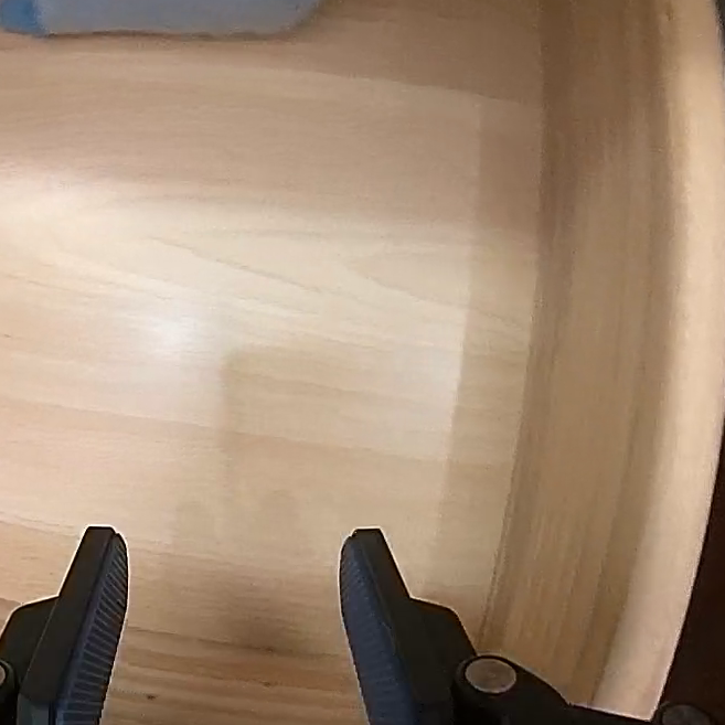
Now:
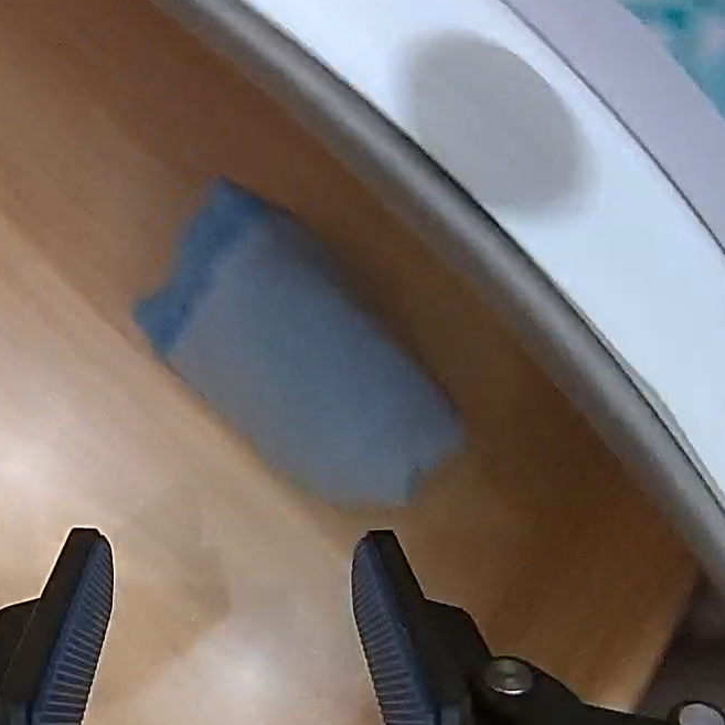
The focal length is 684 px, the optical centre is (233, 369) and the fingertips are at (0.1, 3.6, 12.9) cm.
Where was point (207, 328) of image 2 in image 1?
out of view
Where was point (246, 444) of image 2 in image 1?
[171, 40]
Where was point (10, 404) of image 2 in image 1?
out of view
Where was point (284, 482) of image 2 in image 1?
[231, 45]
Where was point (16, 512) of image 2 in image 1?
[13, 252]
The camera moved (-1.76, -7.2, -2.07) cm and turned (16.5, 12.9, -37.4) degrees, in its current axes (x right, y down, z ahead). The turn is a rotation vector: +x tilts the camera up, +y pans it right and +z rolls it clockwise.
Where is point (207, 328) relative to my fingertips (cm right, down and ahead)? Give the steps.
Match in image 1: out of view, so can't triangulate
Estimated depth ≈ 19.2 cm
Right of the camera = (x - centre x) · depth / focal length = (207 - 233) · 19.2 / 684 = -0.7 cm
Down from the camera = (y - centre y) · depth / focal length = (328 - 369) · 19.2 / 684 = -1.2 cm
From the fingertips = (right, down, depth) - fingertips = (-0.7, -1.2, 19.2) - (0.1, 3.6, 12.9) = (-0.8, -4.8, 6.3) cm
Would the fingertips close on that exact spot? no
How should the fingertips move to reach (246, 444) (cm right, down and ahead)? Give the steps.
Match in image 1: (171, 40)
Lens distortion: too large to triangulate
Estimated depth ≈ 21.8 cm
Right of the camera = (x - centre x) · depth / focal length = (246 - 233) · 21.8 / 684 = 0.4 cm
Down from the camera = (y - centre y) · depth / focal length = (444 - 369) · 21.8 / 684 = 2.4 cm
From the fingertips = (right, down, depth) - fingertips = (0.4, 2.4, 21.8) - (0.1, 3.6, 12.9) = (0.3, -1.2, 8.9) cm
Would the fingertips close on that exact spot? no
